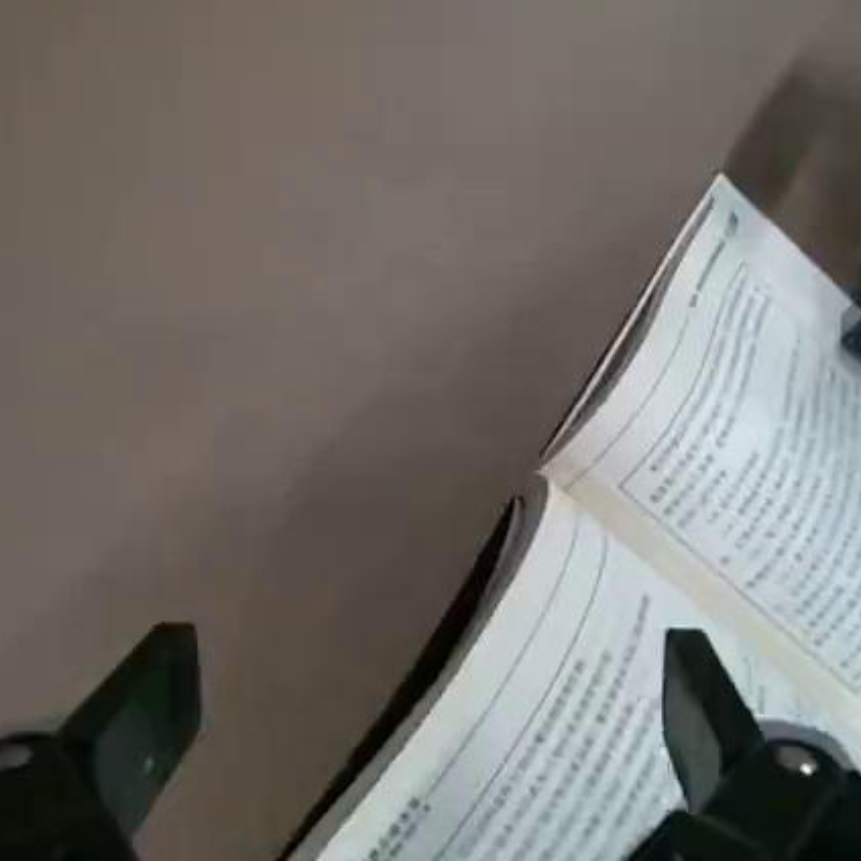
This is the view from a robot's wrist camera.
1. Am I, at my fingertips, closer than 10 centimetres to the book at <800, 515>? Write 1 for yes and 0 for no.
0
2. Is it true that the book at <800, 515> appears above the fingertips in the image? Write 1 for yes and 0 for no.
1
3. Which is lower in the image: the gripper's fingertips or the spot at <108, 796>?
the spot at <108, 796>
